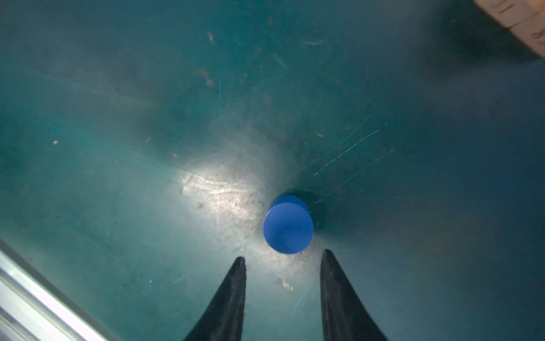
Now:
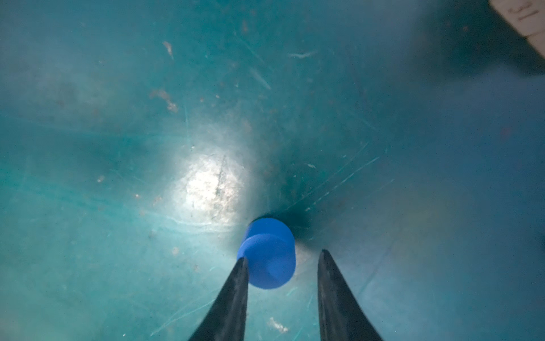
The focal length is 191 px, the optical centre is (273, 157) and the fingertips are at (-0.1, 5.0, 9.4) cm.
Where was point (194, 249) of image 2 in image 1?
[217, 205]
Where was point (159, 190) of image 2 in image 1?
[193, 152]
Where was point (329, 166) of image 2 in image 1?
[335, 136]
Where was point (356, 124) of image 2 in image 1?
[360, 100]
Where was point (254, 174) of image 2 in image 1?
[271, 140]
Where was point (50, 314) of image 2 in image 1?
[94, 256]
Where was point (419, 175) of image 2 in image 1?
[416, 147]
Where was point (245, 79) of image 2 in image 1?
[268, 62]
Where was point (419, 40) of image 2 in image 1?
[414, 32]
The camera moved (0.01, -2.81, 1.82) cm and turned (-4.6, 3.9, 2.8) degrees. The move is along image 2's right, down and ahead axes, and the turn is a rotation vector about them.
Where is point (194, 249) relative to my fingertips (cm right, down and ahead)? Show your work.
In image 1: (217, 205)
Lens distortion: small
Without the rotation = (217, 205) rotated by (4.6, -3.9, -2.8) degrees = (206, 193)
Parallax in y = 193 - 249 = -56 px
Pixels from centre = 193 - 157 = 36 px
Depth = (focal length * move down - pixels from centre * move ahead) / parallax = (191 * (-2.81) - 36 * 1.82) / (-56) = (-536.71 - 65.52) / (-56) = -602.23 / (-56) = 10.8 cm
Right of the camera ≈ -4.5 cm
Down from the camera ≈ 4.9 cm
Offset = (right, down, depth) - fingertips = (-4.5, 4.9, 10.8) - (-0.1, 5.0, 9.4) = (-4.4, -0.1, 1.4) cm
Between the fingers? maybe
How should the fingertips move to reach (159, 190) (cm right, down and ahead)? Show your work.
In image 1: (193, 152)
Lens distortion: small
Without the rotation = (193, 152) rotated by (4.6, -3.9, -2.8) degrees = (176, 141)
Parallax in y = 141 - 190 = -49 px
Pixels from centre = 141 - 157 = -16 px
Depth = (focal length * move down - pixels from centre * move ahead) / parallax = (191 * (-2.81) - (-16) * 1.82) / (-49) = (-536.71 - (-29.12)) / (-49) = -507.59 / (-49) = 10.4 cm
Right of the camera = (x - centre x) * depth / focal length = (159 - 273) * 10.4 / 191 = -6.2 cm
Down from the camera = (y - centre y) * depth / focal length = (190 - 157) * 10.4 / 191 = 1.8 cm
Offset = (right, down, depth) - fingertips = (-6.2, 1.8, 10.4) - (-0.1, 5.0, 9.4) = (-6.1, -3.2, 1.0) cm
Between the fingers? no
